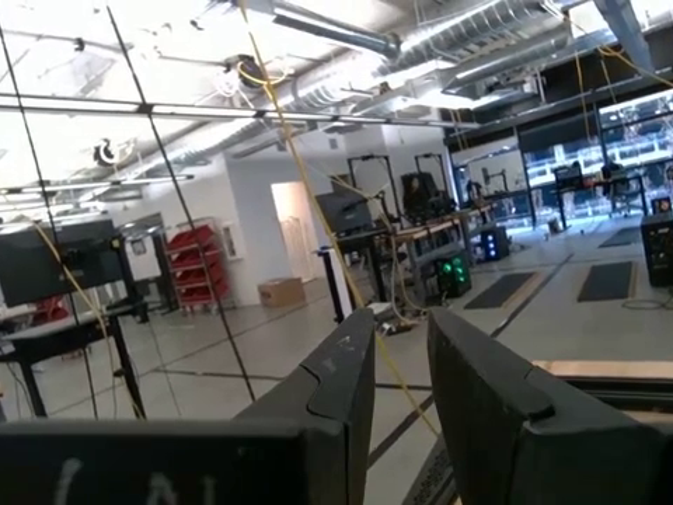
Point column 209, row 230 lies at roughly 6.12 m from the camera.
Point column 94, row 46 lies at roughly 3.60 m from the camera.
Point column 76, row 248 lies at roughly 2.40 m from the camera.
